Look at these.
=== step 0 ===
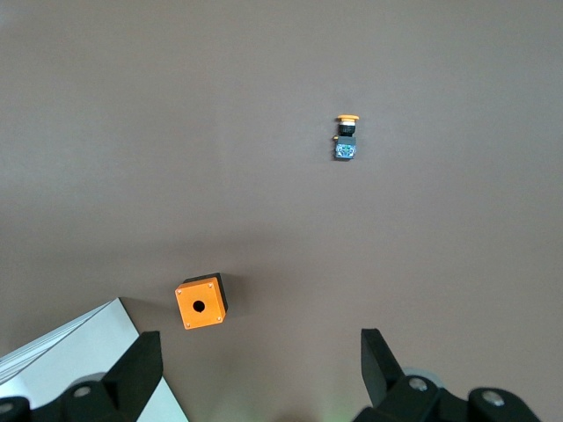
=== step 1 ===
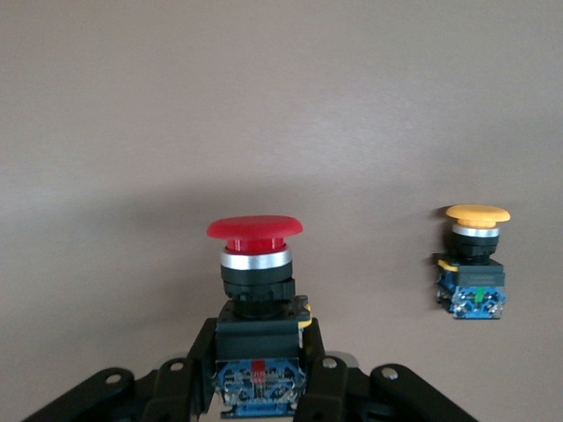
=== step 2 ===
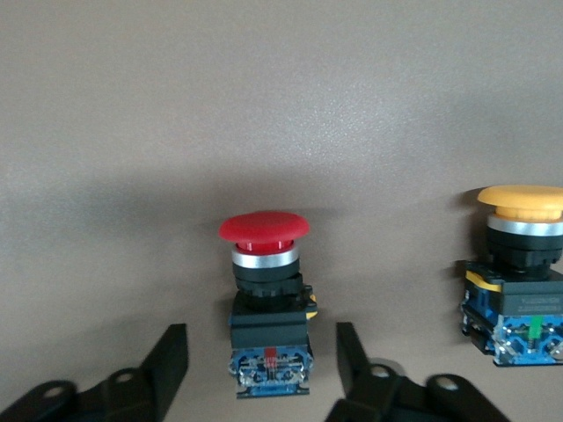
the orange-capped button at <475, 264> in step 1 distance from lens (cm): 23
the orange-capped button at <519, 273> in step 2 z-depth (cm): 14
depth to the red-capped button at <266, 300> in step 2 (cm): 14
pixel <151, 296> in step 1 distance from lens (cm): 26
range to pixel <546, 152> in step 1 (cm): 25
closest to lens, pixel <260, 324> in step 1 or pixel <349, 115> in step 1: pixel <260, 324> in step 1
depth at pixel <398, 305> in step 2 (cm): 17
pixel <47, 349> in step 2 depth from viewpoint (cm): 17
